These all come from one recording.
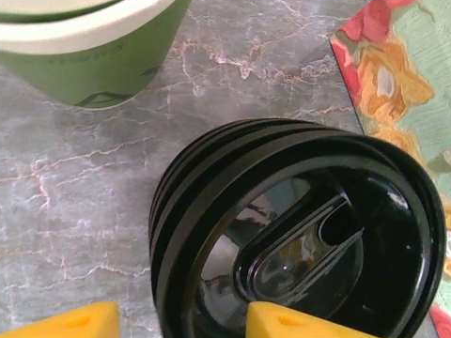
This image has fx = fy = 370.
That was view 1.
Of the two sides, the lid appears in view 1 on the right.
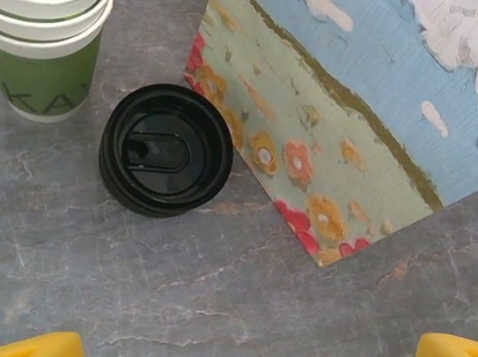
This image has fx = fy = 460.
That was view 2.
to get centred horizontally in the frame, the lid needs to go right.
